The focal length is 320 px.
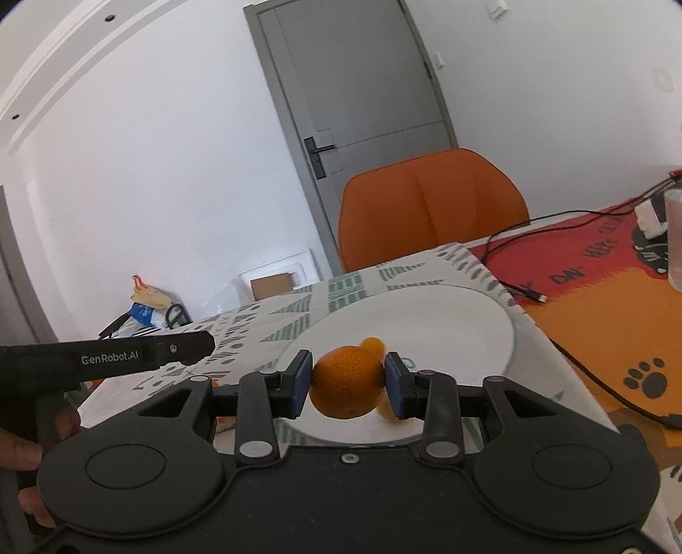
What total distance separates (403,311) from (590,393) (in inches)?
7.99

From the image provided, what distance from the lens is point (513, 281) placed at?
361 millimetres

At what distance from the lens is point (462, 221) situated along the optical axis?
0.756 meters

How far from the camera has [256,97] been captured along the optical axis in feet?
4.818

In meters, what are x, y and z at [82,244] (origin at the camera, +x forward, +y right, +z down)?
(1.678, -1.936, -0.271)

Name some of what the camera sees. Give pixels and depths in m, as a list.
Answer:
- orange [346,382]: 0.117 m
- white plate [469,323]: 0.266 m

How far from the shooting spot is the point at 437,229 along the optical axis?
78.0 cm

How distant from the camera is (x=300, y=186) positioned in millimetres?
1644

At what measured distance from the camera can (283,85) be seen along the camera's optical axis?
1.446 metres

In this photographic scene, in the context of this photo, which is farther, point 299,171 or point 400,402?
point 299,171

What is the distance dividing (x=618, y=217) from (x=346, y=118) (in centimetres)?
142.9

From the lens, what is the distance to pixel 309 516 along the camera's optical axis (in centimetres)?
4.0

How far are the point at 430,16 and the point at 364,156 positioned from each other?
0.852 m

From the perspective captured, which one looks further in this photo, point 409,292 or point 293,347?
point 409,292

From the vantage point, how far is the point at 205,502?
0.039 m

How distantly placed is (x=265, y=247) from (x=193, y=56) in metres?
1.273

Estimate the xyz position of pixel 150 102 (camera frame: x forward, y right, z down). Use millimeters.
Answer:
(1419, -1211, -1090)

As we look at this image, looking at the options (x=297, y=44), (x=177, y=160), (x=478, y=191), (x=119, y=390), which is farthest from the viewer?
(x=177, y=160)
